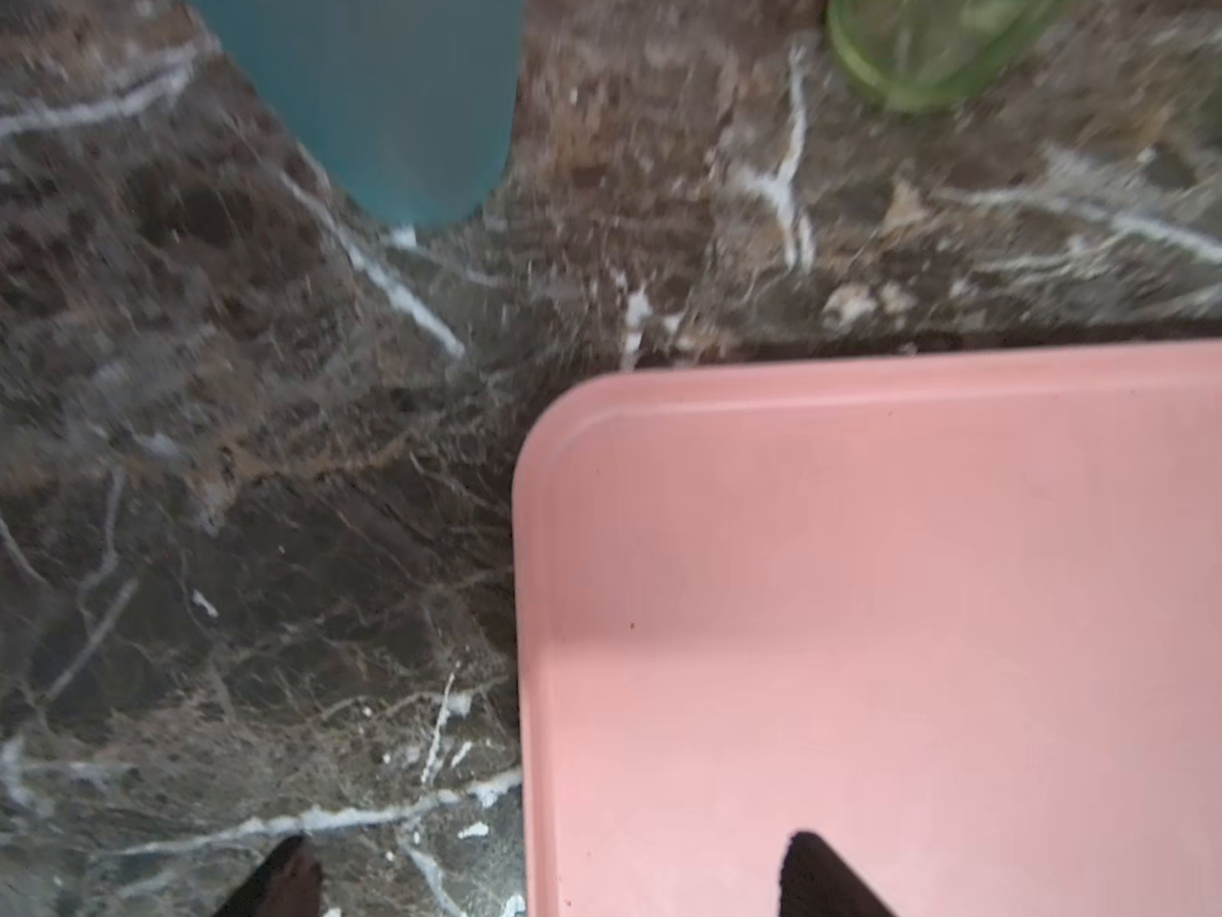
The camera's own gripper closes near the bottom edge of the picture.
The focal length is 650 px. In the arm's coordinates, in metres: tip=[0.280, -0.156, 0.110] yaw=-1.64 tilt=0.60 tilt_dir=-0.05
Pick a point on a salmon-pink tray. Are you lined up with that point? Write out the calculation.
Salmon-pink tray: at (988, 690)
Where the gripper would land if lowered straight down: (541, 735)
Gap right in the image ~ 0.132 m
Gap up in the image ~ 0.010 m
Image right, in the arm's axes = (cos(yaw), sin(yaw)) = (cos(-1.64), sin(-1.64)) = (-0.069, -0.998)
Image up, in the arm's axes = (-sin(yaw), cos(yaw)) = (0.998, -0.069)
Move = gap right * image right + gap up * image up = 0.132 * (-0.069, -0.998) + 0.010 * (0.998, -0.069) = (0.001, -0.132) m
Target = tip + move = (0.280, -0.156) + (0.001, -0.132) = (0.281, -0.288) m
Distance to move = sqrt(0.001**2 + (-0.132)**2) = 0.132 m
Lined up (within 0.02 m)? 0.132 >= 0.02, so no
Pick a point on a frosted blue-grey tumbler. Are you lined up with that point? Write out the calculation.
Frosted blue-grey tumbler: at (368, 73)
Where the gripper would land if lowered straight down: (541, 735)
Gap right in the image ~ -0.035 m
Gap up in the image ~ 0.138 m
Image right, in the arm's axes = (cos(yaw), sin(yaw)) = (cos(-1.64), sin(-1.64)) = (-0.069, -0.998)
Image up, in the arm's axes = (-sin(yaw), cos(yaw)) = (0.998, -0.069)
Move = gap right * image right + gap up * image up = -0.035 * (-0.069, -0.998) + 0.138 * (0.998, -0.069) = (0.140, 0.025) m
Target = tip + move = (0.280, -0.156) + (0.140, 0.025) = (0.420, -0.131) m
Distance to move = sqrt(0.140**2 + 0.025**2) = 0.142 m
Lined up (within 0.02 m)? 0.142 >= 0.02, so no
